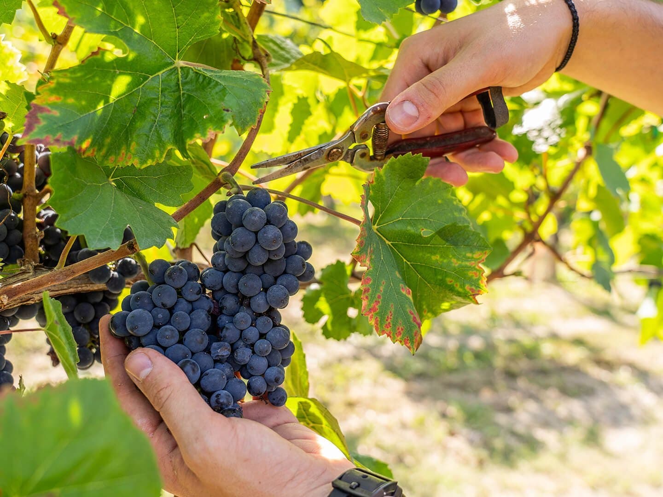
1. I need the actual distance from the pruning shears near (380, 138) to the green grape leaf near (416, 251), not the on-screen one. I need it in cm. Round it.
approx. 10 centimetres
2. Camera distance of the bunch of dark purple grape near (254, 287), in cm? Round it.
approx. 54 centimetres
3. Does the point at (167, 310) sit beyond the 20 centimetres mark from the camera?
yes
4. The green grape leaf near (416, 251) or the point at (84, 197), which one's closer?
the point at (84, 197)
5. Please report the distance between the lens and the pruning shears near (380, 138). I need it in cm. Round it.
approx. 66 centimetres
